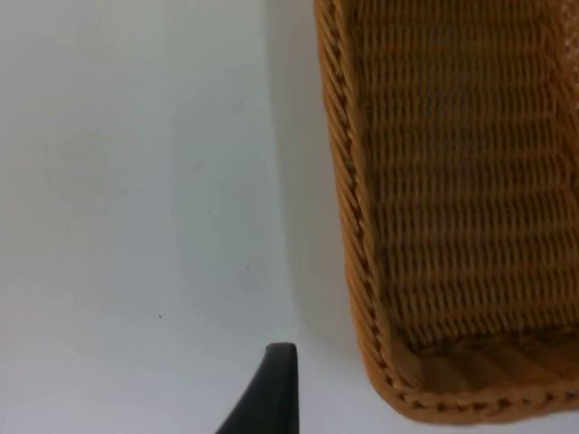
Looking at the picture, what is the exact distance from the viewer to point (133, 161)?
1.096ft

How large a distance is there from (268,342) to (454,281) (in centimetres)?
11.7

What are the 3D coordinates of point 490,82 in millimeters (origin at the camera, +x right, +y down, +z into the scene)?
(127, -93, 360)

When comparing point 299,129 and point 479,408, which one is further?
point 299,129

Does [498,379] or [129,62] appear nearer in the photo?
[498,379]

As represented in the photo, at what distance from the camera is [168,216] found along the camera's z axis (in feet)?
1.080

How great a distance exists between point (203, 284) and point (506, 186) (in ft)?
0.645

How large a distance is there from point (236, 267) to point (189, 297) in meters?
0.032

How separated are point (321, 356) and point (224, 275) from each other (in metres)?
0.074

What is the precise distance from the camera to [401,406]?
0.257 meters

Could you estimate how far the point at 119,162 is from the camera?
0.333 metres

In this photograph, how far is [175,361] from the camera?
31.1 cm

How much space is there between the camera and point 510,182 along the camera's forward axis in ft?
1.147

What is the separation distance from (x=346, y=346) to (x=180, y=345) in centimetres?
9.6

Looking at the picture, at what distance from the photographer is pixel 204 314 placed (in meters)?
0.319

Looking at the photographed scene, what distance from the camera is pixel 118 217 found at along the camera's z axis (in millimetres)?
325

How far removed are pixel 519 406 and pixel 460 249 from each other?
0.335 feet

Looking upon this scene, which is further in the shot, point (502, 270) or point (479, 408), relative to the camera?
point (502, 270)

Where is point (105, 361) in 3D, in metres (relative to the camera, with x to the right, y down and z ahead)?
(-0.103, 0.074, 0.306)

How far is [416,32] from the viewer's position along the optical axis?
36.2 cm

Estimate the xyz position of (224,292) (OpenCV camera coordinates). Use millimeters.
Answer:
(-40, 38, 324)
